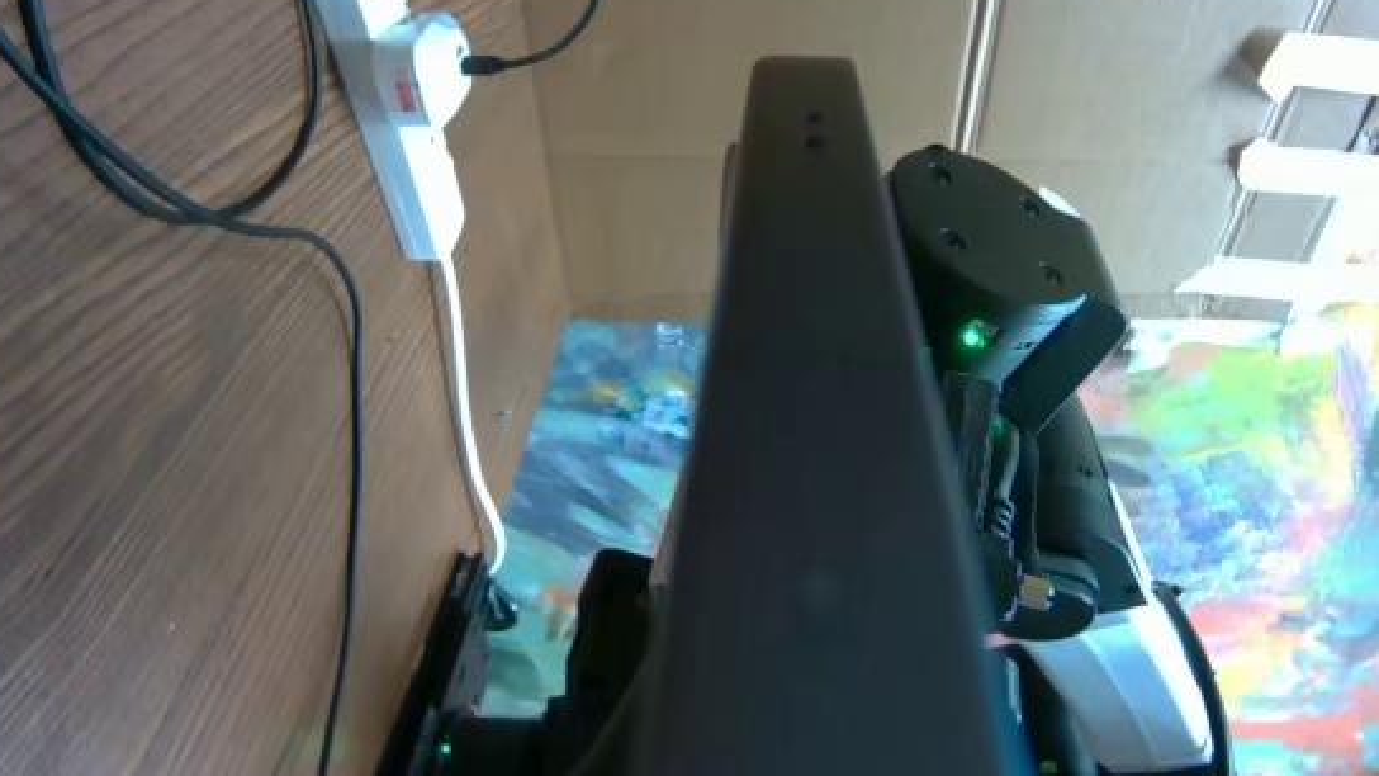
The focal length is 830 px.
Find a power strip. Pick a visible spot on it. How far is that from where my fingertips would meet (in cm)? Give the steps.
Where the fingertips would meet: at (728, 633), depth ≈ 9.5 cm
Power strip: at (399, 49), depth ≈ 42.8 cm
Ahead = object depth − fingertip depth = 42.8 − 9.5 = 33.3 cm
Right of the fingertips ≈ -17.5 cm
Down from the fingertips ≈ -18.6 cm
Total distance = √(ahead² + right² + down²) = √(33.3² + (-17.5)² + (-18.6)²) = 42.0 cm
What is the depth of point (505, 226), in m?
0.73
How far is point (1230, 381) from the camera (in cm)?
103.7
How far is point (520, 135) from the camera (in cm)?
77.2
